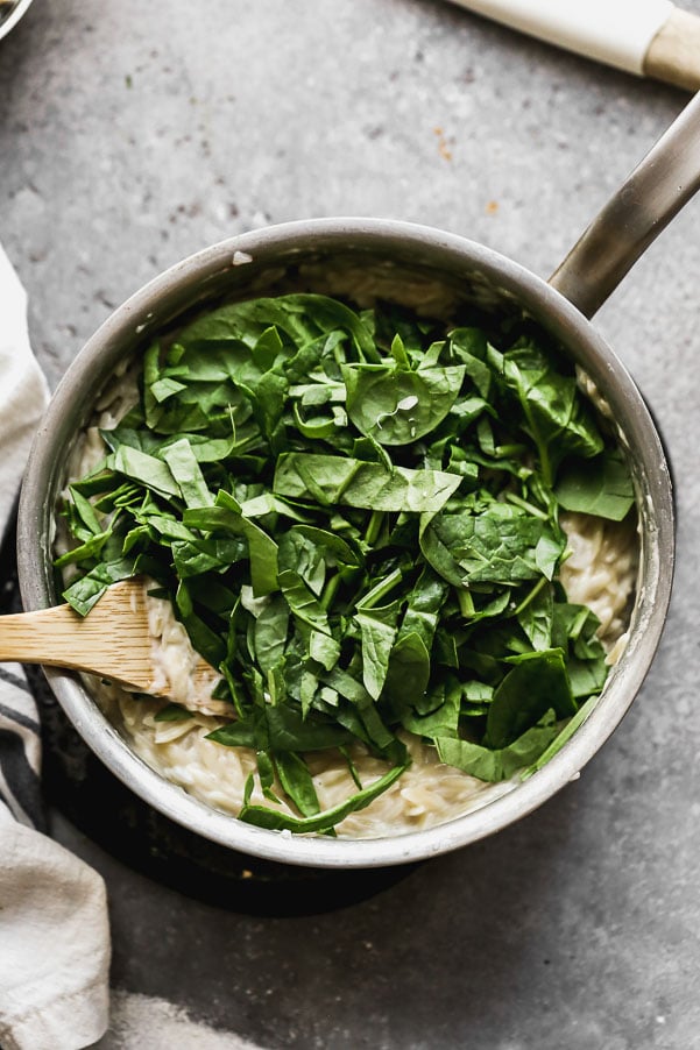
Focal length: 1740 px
1. How far from the camera would you say the point at (246, 97) is? I need it in mm.
roughly 627 millimetres
2. How far from the camera would you say the green leafy pile at (360, 537) is? I need it in mm.
roughly 540 millimetres
3. How far from the camera would you say the saucepan at (466, 283) is? I need it in mm.
roughly 555 millimetres
4. How far from the camera would you say the point at (179, 57) is? I need it in mm.
roughly 629 millimetres
5. How far from the camera would you say the point at (162, 391) is? I need it in mm.
roughly 552 millimetres
